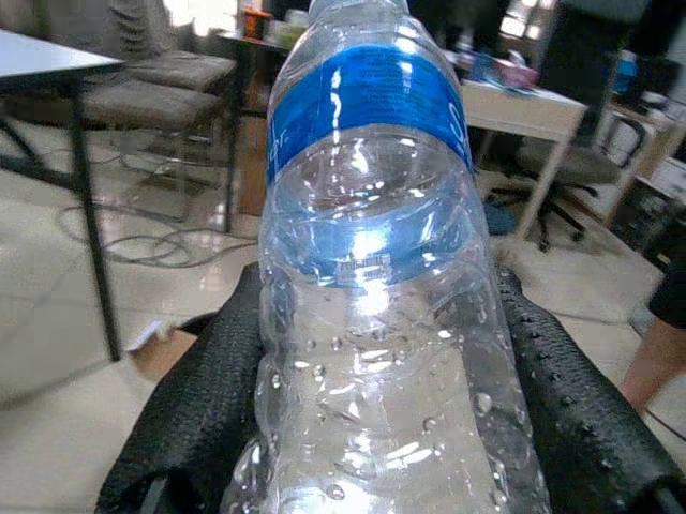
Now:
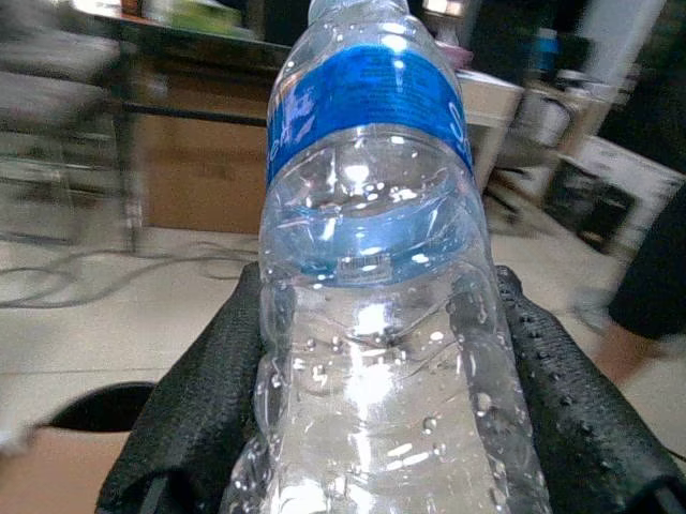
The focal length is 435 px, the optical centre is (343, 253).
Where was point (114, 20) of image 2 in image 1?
[234, 41]
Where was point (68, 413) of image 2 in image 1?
[186, 329]
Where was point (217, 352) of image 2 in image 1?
on the gripper
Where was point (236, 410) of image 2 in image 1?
on the gripper
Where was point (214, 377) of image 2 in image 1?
on the gripper
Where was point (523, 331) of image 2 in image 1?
on the gripper
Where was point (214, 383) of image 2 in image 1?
on the gripper
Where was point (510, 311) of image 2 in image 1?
on the gripper
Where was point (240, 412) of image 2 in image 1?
on the gripper
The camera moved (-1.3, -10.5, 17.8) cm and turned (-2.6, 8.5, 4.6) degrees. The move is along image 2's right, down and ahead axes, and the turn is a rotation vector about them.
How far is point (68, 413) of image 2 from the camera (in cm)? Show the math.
Same point in image 1: (186, 329)
Lens distortion: small
Without the rotation = (186, 329) rotated by (2.6, -8.5, -4.6) degrees = (116, 329)
Shift in y = 329 − 413 = -84 px
Pixels from centre = 329 − 253 = 76 px
Depth = (focal length × move down − pixels from centre × move ahead) ÷ shift = (435 × (-10.5) − 76 × 17.8) ÷ (-84) = (-4567.5 − 1352.8) ÷ (-84) = -5920.3 ÷ (-84) = 70.5 cm
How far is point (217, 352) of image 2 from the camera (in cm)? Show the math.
Same point in image 1: it moves with the camera, so can't triangulate
Estimated depth ≈ 6.5 cm
